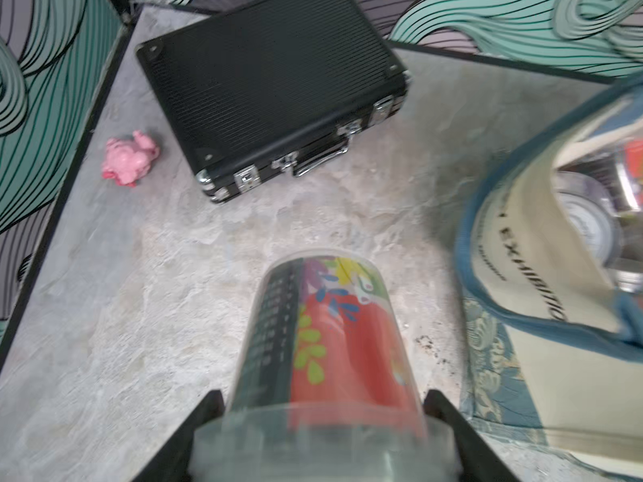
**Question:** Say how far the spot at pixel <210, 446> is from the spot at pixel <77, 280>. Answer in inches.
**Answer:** The actual distance between the spot at pixel <210, 446> and the spot at pixel <77, 280> is close to 14.8 in.

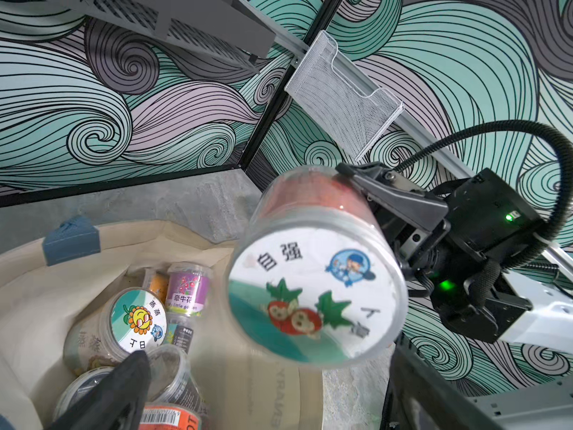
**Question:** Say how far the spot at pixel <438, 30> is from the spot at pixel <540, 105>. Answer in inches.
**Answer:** The actual distance between the spot at pixel <438, 30> and the spot at pixel <540, 105> is close to 9.9 in.

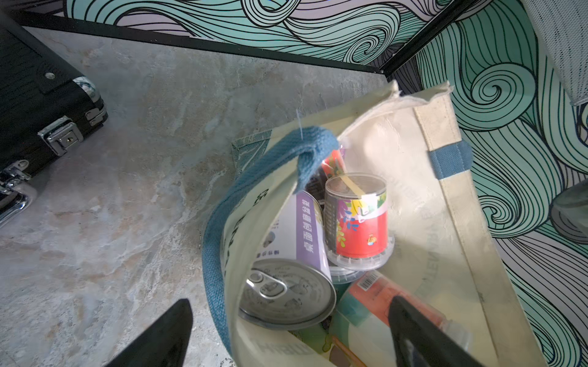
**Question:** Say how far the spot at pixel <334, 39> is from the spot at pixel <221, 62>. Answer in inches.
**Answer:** The actual distance between the spot at pixel <334, 39> and the spot at pixel <221, 62> is close to 11.7 in.

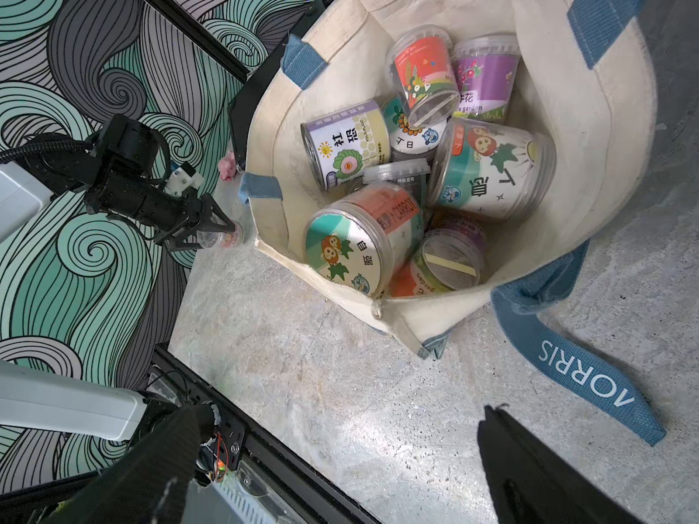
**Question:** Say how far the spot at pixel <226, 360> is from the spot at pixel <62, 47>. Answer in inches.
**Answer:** The actual distance between the spot at pixel <226, 360> and the spot at pixel <62, 47> is close to 25.9 in.

